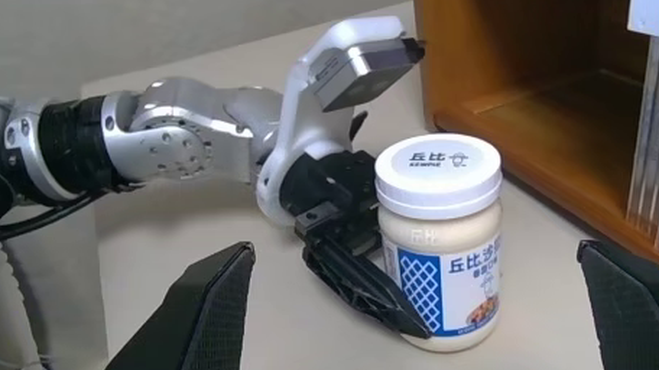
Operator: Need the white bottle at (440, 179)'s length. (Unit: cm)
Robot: 10.3 cm
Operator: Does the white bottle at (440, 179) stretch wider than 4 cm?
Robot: Yes
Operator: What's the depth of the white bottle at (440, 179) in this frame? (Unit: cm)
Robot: 23.7 cm
